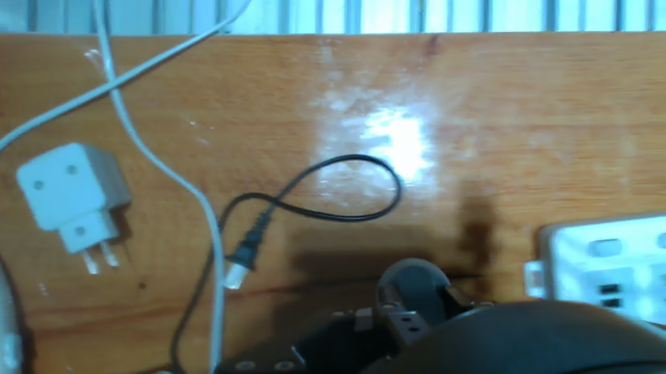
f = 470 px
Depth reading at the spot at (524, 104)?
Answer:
32.3 cm.
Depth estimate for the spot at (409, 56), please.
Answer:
32.6 cm.
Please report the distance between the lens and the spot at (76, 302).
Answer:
33.2 cm.
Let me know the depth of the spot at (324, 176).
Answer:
32.7 cm.
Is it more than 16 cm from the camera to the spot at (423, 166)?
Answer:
Yes.
